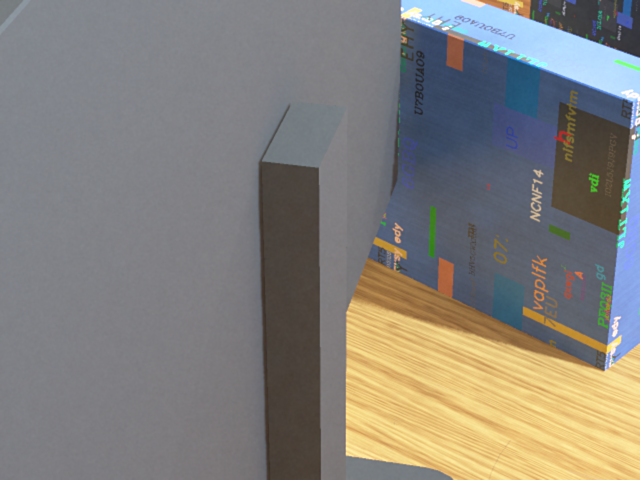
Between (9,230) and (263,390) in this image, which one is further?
(263,390)

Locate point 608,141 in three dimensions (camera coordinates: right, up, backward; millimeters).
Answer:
(166, 57, -984)

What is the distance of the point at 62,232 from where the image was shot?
1.641ft

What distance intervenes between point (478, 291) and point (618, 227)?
0.133 m

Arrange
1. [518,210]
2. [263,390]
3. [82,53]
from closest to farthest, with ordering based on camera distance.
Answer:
[82,53] < [263,390] < [518,210]

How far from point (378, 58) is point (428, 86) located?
0.090 m

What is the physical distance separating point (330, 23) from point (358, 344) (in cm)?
30.4

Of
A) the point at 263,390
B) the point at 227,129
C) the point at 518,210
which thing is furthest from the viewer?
the point at 518,210

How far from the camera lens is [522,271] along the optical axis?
1075 millimetres

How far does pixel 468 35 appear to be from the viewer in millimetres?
1032

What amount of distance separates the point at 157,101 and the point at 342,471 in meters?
0.343

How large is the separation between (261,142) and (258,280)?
0.064m

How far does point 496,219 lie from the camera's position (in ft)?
3.515

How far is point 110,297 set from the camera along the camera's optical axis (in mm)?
551

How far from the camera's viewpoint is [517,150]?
1035mm

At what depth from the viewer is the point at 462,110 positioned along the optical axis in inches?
41.44

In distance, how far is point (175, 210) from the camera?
0.612 meters

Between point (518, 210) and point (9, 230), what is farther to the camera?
point (518, 210)

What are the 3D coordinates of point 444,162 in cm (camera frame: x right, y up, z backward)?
(7.9, 4.9, -108.2)

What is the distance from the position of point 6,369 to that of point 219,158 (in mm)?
210

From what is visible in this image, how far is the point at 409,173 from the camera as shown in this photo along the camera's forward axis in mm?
1108

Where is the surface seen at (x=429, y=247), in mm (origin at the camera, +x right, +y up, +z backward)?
(72, -5, -1124)
